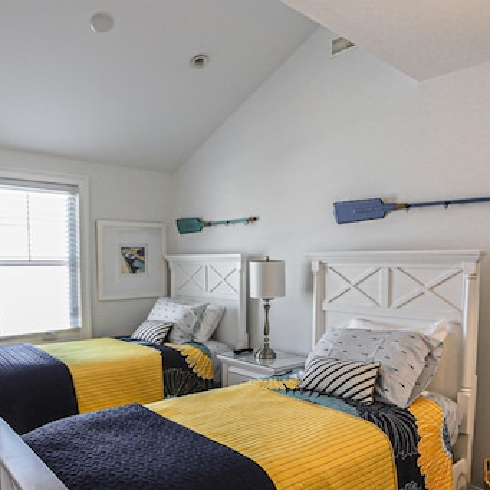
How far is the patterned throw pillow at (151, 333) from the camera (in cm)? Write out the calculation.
Endpoints: (132, 332), (167, 339)
Real span ≈ 29.9 cm
Apparent span = sqrt((167 - 132)^2 + (339 - 332)^2) = 36 px
Focal length ≈ 490 px
Depth = focal length * real span / apparent span = 490 * 29.9 / 36 = 407.0 cm
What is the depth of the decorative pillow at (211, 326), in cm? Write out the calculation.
Endpoints: (217, 304), (201, 343)
Real span ≈ 35.6 cm
Apparent span = sqrt((217 - 201)^2 + (343 - 304)^2) = 42 px
Depth = focal length * real span / apparent span = 490 * 35.6 / 42 = 415.3 cm
